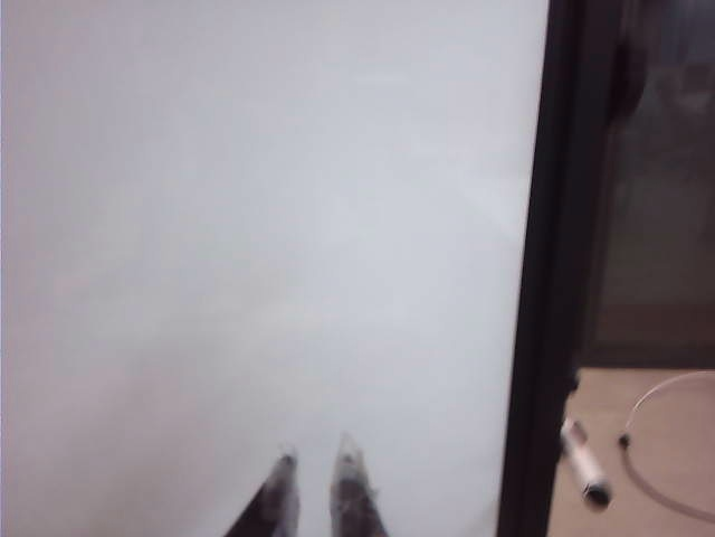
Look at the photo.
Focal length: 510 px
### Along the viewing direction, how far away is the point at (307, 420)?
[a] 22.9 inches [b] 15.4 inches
b

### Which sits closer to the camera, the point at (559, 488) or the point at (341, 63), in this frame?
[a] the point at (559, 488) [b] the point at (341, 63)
b

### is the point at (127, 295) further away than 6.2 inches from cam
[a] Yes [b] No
a

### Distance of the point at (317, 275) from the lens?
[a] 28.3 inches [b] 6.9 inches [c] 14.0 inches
c

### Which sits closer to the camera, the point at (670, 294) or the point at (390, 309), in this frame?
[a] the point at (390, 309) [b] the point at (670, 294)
a

